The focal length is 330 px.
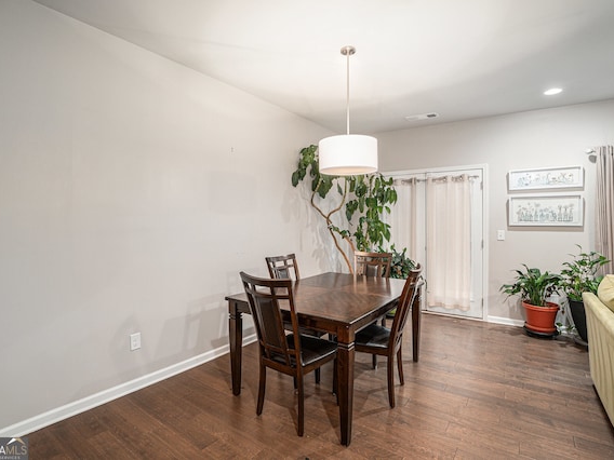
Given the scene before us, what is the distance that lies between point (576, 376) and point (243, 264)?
3137mm

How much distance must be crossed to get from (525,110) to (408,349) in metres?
3.23

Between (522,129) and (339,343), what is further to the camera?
(522,129)

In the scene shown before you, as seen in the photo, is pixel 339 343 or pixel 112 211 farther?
pixel 112 211

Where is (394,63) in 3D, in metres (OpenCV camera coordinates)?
(0.75, -1.44, 2.87)

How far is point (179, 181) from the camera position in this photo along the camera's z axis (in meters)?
2.93

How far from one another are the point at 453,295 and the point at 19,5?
16.7 ft

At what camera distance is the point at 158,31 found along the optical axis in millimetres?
2418

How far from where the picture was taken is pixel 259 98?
12.2ft

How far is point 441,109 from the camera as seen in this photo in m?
4.06

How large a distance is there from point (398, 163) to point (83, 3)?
160 inches

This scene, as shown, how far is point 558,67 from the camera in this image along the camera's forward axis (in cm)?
295

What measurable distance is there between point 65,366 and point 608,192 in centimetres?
522

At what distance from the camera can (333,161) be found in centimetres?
251

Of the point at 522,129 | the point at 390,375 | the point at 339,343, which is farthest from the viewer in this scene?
the point at 522,129

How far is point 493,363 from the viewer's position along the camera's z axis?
10.1 feet

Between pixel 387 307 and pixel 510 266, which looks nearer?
pixel 387 307

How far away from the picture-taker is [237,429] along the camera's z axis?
208 centimetres

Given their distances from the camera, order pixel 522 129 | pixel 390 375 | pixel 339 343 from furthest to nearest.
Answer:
pixel 522 129 → pixel 390 375 → pixel 339 343

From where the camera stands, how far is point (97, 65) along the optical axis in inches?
94.5

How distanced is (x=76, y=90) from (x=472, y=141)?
4.38 metres

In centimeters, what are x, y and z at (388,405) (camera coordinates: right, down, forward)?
(57, 123, 234)

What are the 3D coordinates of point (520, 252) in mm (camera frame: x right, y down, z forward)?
(2675, 277, 4193)
